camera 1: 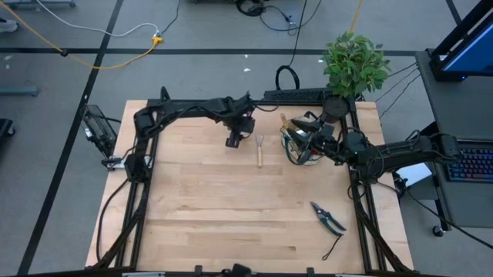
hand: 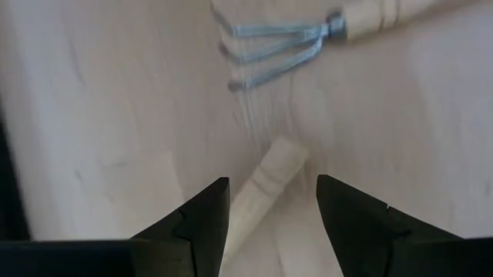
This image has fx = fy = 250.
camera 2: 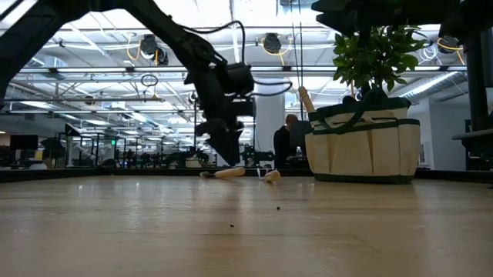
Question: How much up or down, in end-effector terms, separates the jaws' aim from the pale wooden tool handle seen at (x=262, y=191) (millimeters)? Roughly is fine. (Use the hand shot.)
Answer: Down by 19 millimetres

